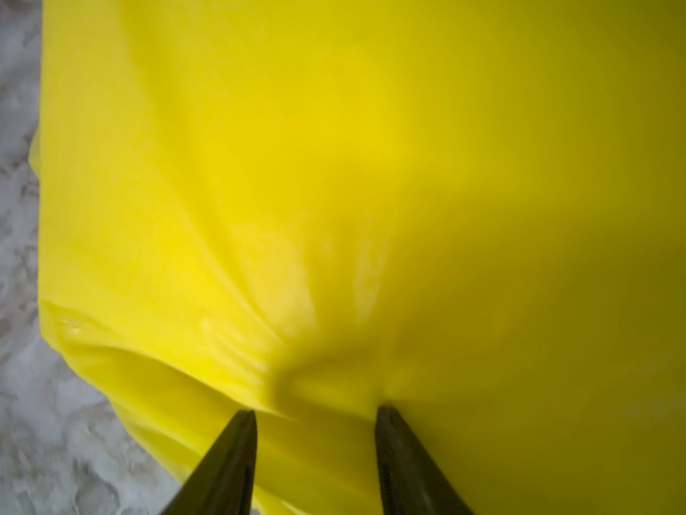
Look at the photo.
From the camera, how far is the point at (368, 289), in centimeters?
8.7 centimeters.
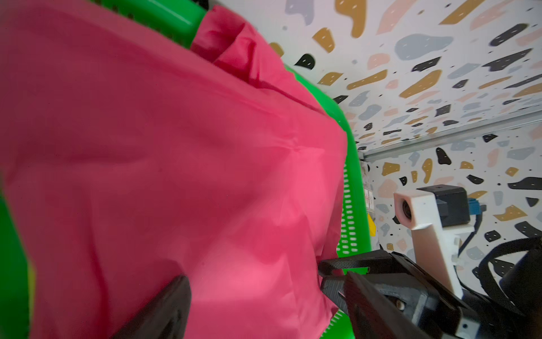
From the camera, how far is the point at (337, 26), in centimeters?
17.4 centimeters.
